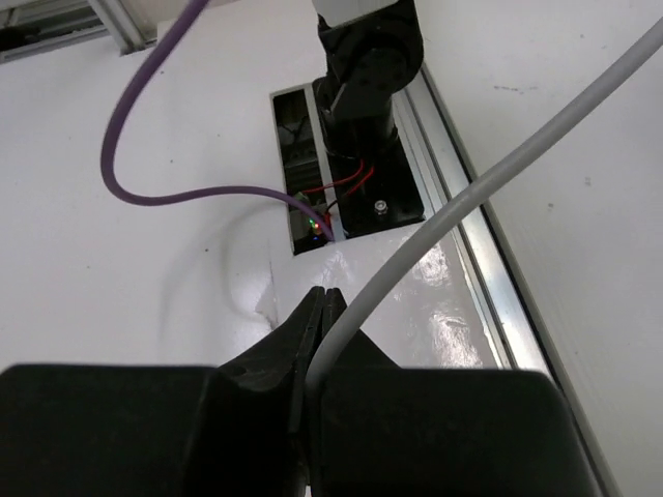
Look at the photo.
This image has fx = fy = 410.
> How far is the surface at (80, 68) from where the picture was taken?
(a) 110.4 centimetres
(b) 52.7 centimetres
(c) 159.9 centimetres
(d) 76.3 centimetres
b
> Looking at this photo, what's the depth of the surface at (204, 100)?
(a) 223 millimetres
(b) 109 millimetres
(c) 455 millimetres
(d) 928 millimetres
c
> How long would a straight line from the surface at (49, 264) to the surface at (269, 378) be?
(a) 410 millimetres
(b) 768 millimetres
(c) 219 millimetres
a
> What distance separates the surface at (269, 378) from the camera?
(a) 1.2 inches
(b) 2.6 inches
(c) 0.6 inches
b
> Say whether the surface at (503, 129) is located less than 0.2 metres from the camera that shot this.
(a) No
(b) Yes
a
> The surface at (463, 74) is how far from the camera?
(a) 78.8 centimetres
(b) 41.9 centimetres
b
